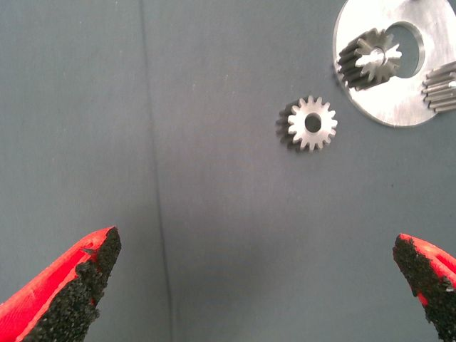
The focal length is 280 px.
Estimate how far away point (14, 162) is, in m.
0.197
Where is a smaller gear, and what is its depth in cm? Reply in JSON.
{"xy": [312, 128], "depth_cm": 23.6}
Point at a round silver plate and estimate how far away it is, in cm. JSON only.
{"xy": [395, 103], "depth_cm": 26.0}
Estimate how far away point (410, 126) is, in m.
0.275
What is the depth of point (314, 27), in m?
0.243
